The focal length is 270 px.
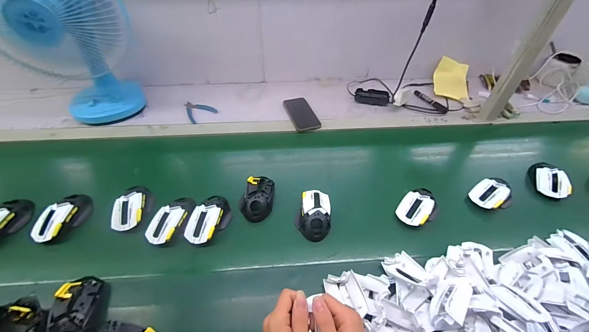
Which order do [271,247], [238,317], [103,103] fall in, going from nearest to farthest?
1. [238,317]
2. [271,247]
3. [103,103]

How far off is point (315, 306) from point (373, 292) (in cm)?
16.8

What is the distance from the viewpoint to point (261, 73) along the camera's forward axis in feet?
3.159

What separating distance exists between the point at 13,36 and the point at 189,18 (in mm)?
467

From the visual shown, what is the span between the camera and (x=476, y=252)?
1.696 ft

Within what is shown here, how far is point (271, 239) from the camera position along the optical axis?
55.6 cm

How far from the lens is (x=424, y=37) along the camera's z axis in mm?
948

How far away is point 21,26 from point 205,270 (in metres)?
0.635

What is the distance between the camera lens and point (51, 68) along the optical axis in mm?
672

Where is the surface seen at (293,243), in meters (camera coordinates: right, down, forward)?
(-0.003, 0.158, 0.551)

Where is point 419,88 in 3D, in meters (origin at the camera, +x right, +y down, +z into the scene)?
(0.428, -0.266, 0.922)

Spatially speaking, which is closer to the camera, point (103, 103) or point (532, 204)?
point (532, 204)

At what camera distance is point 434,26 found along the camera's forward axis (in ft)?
3.033

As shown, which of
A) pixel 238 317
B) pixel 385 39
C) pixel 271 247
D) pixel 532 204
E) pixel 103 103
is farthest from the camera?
pixel 385 39

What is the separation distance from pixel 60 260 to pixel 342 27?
985 millimetres

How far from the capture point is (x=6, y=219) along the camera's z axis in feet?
1.755

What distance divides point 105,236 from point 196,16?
29.80 inches

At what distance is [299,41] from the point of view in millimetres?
946

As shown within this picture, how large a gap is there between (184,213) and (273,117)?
404mm

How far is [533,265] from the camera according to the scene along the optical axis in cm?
49.5

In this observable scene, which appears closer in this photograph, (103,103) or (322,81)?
(103,103)

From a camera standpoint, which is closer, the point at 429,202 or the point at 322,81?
the point at 429,202

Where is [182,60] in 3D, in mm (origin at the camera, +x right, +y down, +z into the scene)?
(-388, -364, 933)
